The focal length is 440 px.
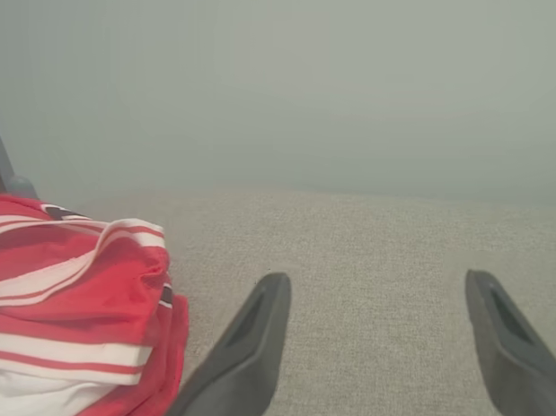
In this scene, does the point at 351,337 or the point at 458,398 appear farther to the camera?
the point at 351,337

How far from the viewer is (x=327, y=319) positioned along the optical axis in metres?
0.275

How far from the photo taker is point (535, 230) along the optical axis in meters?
0.357

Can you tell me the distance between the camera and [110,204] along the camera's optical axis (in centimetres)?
48.1

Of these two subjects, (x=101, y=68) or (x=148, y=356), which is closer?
(x=148, y=356)

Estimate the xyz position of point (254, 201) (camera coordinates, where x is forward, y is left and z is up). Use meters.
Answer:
(0.459, 0.021, 0.006)

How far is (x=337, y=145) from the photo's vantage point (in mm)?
708

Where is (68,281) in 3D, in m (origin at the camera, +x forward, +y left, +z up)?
(0.254, 0.105, -0.039)

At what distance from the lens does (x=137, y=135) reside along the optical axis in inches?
30.23

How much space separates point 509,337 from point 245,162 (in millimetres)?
692

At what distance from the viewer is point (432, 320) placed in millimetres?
261

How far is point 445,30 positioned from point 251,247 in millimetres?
441

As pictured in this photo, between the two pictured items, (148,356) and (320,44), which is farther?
(320,44)

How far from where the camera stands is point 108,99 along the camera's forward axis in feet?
2.456

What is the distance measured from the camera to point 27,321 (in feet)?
0.770

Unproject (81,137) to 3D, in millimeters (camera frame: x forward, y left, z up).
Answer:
(790, 299, 107)

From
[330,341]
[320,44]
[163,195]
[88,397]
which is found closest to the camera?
[88,397]

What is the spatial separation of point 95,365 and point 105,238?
0.235 feet

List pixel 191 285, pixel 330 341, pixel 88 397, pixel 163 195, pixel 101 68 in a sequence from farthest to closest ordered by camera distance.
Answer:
pixel 101 68, pixel 163 195, pixel 191 285, pixel 330 341, pixel 88 397

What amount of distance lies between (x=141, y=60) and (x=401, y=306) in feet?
1.887

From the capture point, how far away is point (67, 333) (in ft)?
0.738

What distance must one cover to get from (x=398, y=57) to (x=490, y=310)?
0.608 meters

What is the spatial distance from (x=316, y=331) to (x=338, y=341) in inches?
0.64
